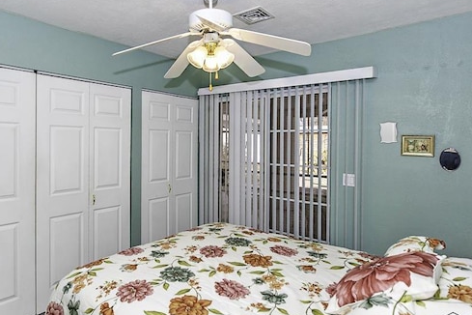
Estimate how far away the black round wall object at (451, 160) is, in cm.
263.7
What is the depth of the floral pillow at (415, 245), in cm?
170.8
